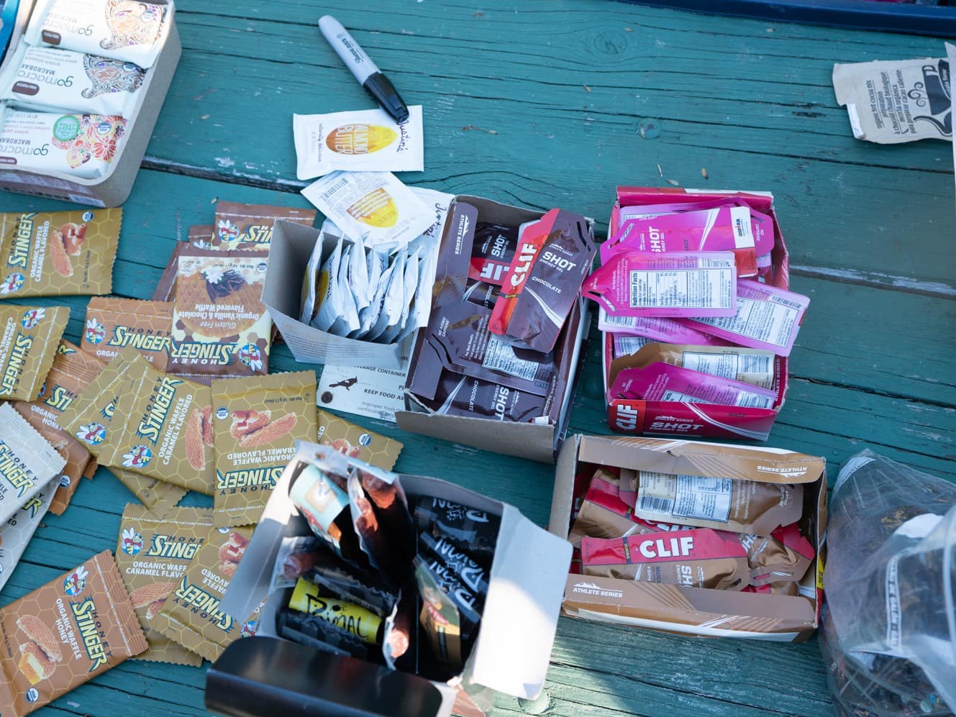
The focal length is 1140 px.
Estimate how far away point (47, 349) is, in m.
0.948
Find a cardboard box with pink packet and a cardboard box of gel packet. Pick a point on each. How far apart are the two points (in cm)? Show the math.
Cardboard box with pink packet: pixel (693, 313), depth ≈ 83.3 cm
Cardboard box of gel packet: pixel (676, 597), depth ≈ 77.6 cm
Difference across the image ≈ 19.4 cm
Depth difference = 83.3 − 77.6 = 5.7 cm
Straight-line distance = √(difference across the image² + depth difference²) = √(19.4² + 5.7²) = 20.2 cm
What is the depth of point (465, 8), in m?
1.075
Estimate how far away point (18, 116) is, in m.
0.985
